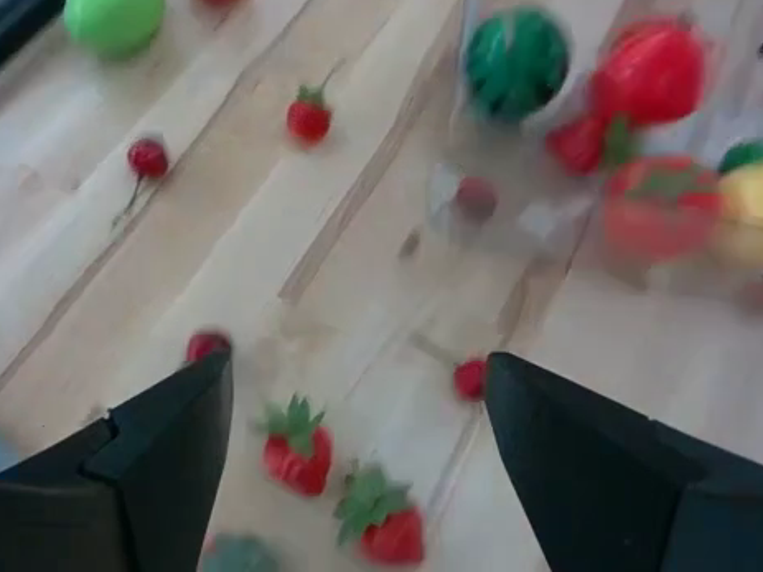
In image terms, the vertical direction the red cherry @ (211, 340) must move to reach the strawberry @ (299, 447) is down.
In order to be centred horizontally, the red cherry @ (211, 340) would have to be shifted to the right.
